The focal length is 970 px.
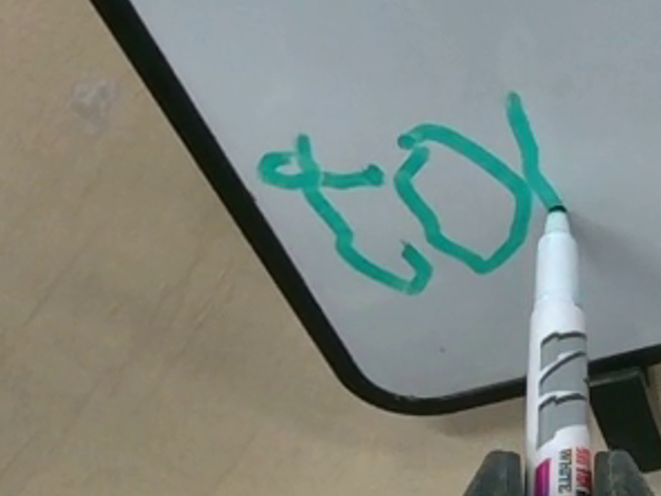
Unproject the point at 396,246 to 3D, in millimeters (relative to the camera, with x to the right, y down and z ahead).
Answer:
(14, 0, 205)

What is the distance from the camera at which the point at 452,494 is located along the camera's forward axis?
0.249 metres

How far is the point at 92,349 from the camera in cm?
29.8

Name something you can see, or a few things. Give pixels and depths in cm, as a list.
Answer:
- white marker [561, 492]: 12.6 cm

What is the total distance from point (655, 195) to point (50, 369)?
187mm

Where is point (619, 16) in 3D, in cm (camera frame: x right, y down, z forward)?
(5.0, -4.0, 16.7)

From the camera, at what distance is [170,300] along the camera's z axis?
0.959 ft

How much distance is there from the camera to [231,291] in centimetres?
28.6

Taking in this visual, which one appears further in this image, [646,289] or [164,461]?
[164,461]

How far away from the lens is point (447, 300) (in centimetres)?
21.2

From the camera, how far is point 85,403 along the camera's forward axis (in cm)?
29.5

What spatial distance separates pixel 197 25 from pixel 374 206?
0.150 ft

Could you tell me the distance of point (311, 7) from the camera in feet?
0.573

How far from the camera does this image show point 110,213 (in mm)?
306

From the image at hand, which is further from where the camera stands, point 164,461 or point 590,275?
point 164,461

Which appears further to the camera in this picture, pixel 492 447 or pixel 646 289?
pixel 492 447

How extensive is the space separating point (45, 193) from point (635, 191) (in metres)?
0.189

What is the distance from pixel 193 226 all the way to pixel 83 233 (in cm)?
3.4
